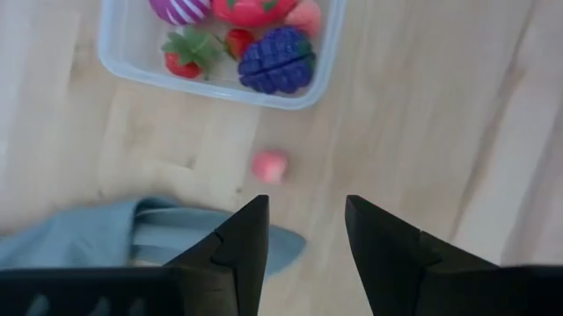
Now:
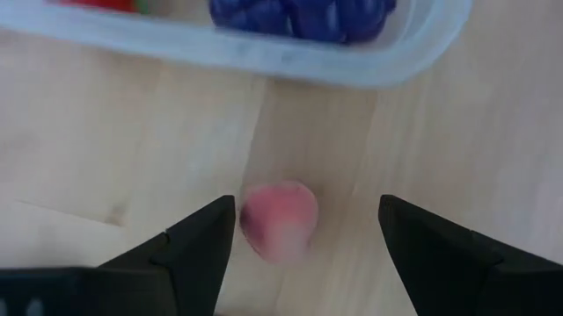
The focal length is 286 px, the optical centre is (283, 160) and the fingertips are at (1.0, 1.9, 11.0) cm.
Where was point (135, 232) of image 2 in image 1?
[199, 172]
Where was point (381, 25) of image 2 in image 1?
[309, 80]
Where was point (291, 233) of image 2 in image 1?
[275, 172]
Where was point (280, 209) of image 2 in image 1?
[266, 163]
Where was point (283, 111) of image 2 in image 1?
[270, 118]
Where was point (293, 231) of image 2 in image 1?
[276, 171]
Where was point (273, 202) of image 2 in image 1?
[263, 160]
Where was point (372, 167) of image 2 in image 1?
[313, 142]
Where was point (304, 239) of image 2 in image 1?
[281, 173]
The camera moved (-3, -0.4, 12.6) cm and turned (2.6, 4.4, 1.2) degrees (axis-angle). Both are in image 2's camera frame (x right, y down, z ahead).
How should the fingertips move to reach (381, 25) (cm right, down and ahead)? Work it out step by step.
Match in image 1: (309, 80)
Lens distortion: small
With the camera's turn undone = (309, 80) rotated by (-2.6, -4.4, -1.2) degrees = (285, 94)
Shift in x = 285 - 381 = -96 px
Pixels from centre = 285 - 283 = 2 px
Depth = (focal length * move right - pixels from centre * move ahead) / shift = (286 * (-3) - 2 * 12.6) / (-96) = (-858 - 25.2) / (-96) = -883.2 / (-96) = 9.2 cm
Right of the camera = (x - centre x) * depth / focal length = (381 - 283) * 9.2 / 286 = 3.2 cm
Down from the camera = (y - centre y) * depth / focal length = (25 - 160) * 9.2 / 286 = -4.3 cm
From the fingertips = (right, down, depth) - fingertips = (3.2, -4.3, 9.2) - (1.0, 1.9, 11.0) = (2.2, -6.2, -1.8) cm
Would the fingertips close on that exact spot? no
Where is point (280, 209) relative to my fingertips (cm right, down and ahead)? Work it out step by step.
Match in image 1: (266, 163)
Lens distortion: small
With the camera's turn undone = (266, 163) rotated by (-2.6, -4.4, -1.2) degrees = (244, 177)
Shift in x = 244 - 280 = -36 px
Pixels from centre = 244 - 283 = -39 px
Depth = (focal length * move right - pixels from centre * move ahead) / shift = (286 * (-3) - (-39) * 12.6) / (-36) = (-858 - (-491.4)) / (-36) = -366.6 / (-36) = 10.2 cm
Right of the camera = (x - centre x) * depth / focal length = (280 - 283) * 10.2 / 286 = -0.1 cm
Down from the camera = (y - centre y) * depth / focal length = (209 - 160) * 10.2 / 286 = 1.7 cm
From the fingertips = (right, down, depth) - fingertips = (-0.1, 1.7, 10.2) - (1.0, 1.9, 11.0) = (-1.1, -0.2, -0.8) cm
Would the fingertips close on that exact spot? yes
